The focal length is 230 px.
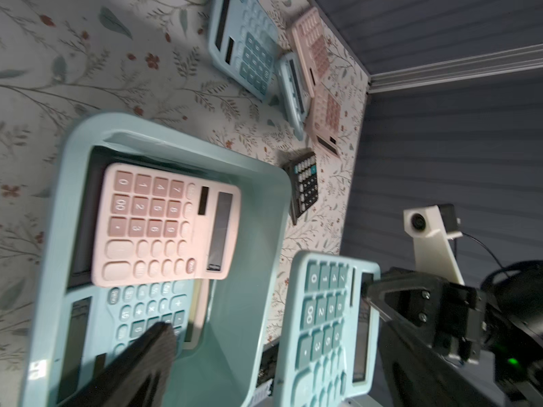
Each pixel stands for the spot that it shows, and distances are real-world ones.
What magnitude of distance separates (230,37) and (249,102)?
0.310ft

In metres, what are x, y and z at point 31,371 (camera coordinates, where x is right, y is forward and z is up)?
(-0.140, 0.134, -0.092)

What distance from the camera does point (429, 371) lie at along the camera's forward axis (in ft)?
0.222

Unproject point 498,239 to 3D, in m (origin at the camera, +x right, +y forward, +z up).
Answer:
(0.551, 0.550, -0.083)

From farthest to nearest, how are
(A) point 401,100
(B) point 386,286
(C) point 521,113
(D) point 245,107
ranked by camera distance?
(A) point 401,100 → (C) point 521,113 → (D) point 245,107 → (B) point 386,286

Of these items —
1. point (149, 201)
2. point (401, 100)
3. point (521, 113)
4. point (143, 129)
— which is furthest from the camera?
point (401, 100)

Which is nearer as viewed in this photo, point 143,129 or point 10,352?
point 143,129

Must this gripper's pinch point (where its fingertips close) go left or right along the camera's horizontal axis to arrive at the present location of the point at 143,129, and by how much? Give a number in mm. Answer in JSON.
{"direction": "left", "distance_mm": 89}

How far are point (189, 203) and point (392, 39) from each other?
2.086 ft

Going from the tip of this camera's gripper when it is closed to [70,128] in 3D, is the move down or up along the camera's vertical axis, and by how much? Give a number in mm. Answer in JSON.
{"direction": "up", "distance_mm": 91}

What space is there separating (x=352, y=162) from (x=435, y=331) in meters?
0.547

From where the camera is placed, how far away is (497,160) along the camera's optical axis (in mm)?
559

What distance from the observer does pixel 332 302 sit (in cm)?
16.3

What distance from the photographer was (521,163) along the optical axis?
53.3cm

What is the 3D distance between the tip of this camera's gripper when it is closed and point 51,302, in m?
0.138

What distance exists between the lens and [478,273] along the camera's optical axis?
22.41 inches

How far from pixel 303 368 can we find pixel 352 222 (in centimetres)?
70.9

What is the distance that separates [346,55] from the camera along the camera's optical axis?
58.8 cm

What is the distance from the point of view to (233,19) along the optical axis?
32.0 centimetres

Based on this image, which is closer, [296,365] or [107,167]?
[296,365]

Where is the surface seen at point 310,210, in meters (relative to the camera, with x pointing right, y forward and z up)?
(0.099, 0.582, -0.018)

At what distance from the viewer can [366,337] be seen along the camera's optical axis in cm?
21.3

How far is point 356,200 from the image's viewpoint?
789 mm

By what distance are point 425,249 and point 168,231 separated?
0.289 metres

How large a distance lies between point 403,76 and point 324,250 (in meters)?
0.552

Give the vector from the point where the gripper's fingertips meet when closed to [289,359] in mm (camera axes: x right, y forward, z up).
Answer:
(9, 32, -31)

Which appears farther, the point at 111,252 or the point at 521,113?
the point at 521,113
